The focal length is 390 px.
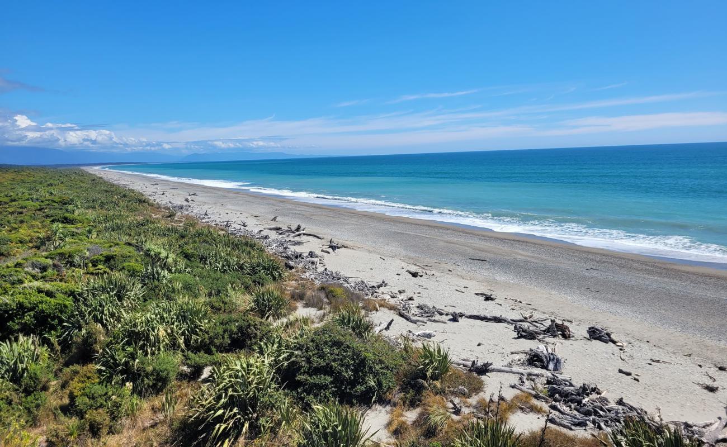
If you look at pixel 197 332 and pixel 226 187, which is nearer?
pixel 197 332

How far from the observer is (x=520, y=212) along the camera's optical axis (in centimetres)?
3200

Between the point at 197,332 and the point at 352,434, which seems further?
the point at 197,332

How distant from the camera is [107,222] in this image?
1809 cm

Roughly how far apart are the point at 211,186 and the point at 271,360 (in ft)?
206

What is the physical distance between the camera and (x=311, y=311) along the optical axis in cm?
1030

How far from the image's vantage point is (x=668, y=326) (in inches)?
412

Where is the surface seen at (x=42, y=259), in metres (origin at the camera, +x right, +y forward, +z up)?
(-8.92, 10.74, -1.00)

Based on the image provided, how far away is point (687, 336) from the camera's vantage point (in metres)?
9.86

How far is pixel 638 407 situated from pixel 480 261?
10.7 m

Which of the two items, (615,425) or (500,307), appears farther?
(500,307)

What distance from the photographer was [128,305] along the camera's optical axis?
28.2ft

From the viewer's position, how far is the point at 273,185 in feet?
220

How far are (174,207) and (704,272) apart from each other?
109ft

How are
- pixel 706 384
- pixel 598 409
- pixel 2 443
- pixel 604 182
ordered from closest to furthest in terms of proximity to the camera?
1. pixel 2 443
2. pixel 598 409
3. pixel 706 384
4. pixel 604 182

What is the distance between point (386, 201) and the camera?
136 feet

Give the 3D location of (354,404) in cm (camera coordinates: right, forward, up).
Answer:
(-14, 633, -298)

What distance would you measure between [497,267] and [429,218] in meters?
14.4

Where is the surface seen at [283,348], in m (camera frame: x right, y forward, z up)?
(-1.50, 7.21, -2.33)

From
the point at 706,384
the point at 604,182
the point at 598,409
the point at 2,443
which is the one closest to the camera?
the point at 2,443

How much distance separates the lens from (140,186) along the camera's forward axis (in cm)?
5653

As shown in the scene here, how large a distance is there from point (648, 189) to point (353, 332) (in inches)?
1924

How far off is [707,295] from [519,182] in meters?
47.9
